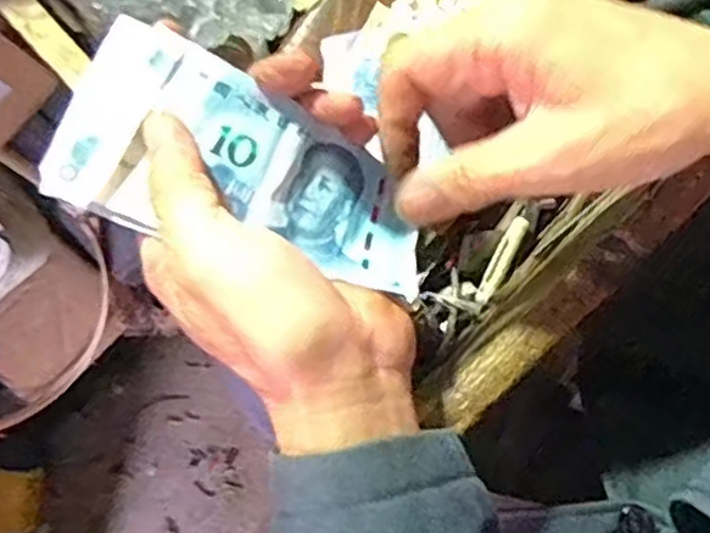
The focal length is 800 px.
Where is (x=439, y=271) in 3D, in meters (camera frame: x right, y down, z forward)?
(0.047, 0.003, 0.432)

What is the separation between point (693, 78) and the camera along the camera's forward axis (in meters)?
0.27

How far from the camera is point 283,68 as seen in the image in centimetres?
29.0

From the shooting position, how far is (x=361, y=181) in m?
0.33

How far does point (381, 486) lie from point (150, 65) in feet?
0.56

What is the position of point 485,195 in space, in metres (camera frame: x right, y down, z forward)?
(0.048, -0.026, 0.290)

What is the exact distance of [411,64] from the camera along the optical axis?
287mm

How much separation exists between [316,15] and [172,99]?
153 millimetres

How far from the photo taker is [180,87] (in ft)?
0.97

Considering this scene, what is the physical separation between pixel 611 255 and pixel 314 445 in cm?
16.1

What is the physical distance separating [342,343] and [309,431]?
3.2 centimetres

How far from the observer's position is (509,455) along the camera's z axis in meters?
0.49

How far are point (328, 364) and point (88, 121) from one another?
0.408 ft

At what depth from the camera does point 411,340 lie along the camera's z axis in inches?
12.02

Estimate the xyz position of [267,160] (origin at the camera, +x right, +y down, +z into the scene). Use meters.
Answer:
(-0.033, -0.040, 0.307)

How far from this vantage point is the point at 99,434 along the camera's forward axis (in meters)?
1.04

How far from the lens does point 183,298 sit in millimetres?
274

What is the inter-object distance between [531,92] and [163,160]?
13.1 centimetres
